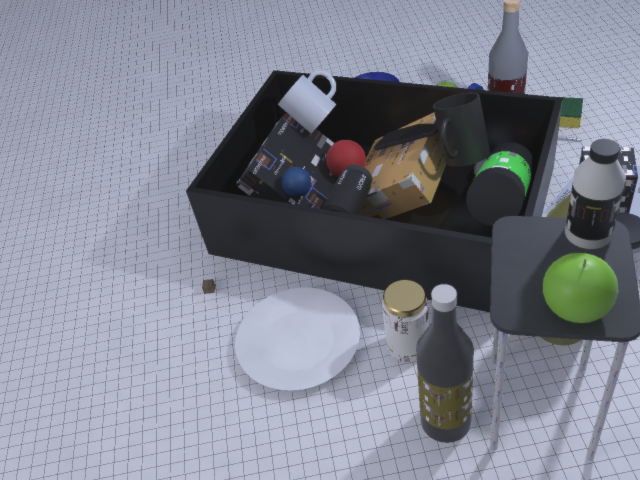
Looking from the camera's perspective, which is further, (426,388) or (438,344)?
(426,388)

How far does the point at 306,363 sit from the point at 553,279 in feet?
1.697

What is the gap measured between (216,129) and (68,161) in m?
0.365

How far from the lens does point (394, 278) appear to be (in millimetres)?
1230

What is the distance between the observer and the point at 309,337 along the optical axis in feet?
3.969

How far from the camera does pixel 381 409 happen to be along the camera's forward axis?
1.099m

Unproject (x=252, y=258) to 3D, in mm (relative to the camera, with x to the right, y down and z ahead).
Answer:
(-130, 36, 1346)

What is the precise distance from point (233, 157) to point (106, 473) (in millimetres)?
633

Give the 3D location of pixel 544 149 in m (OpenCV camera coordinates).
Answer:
(0.388, -0.157, 1.218)

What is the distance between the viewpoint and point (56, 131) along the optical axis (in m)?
1.777

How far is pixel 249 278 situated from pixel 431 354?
1.669ft

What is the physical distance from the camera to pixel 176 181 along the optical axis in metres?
1.568

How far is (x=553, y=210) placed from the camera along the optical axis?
1004 millimetres

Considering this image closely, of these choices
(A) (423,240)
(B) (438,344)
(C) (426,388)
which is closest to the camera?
(B) (438,344)

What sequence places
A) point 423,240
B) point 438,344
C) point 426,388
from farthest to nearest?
point 423,240 → point 426,388 → point 438,344

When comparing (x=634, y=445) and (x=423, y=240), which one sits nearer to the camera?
(x=634, y=445)

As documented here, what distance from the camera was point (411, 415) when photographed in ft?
3.558

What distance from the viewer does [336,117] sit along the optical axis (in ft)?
5.031

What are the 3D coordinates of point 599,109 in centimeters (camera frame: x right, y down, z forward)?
(61.2, -28.6, 154.4)

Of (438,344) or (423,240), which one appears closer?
(438,344)

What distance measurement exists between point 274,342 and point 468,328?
332 mm

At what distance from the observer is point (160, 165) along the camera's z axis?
5.306 ft

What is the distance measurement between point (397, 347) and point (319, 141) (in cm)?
50.6
